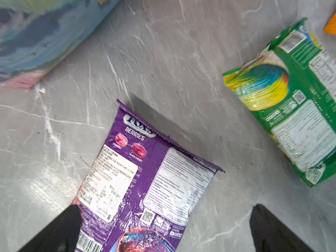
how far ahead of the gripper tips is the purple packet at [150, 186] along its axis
7.5cm
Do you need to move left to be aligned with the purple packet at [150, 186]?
yes
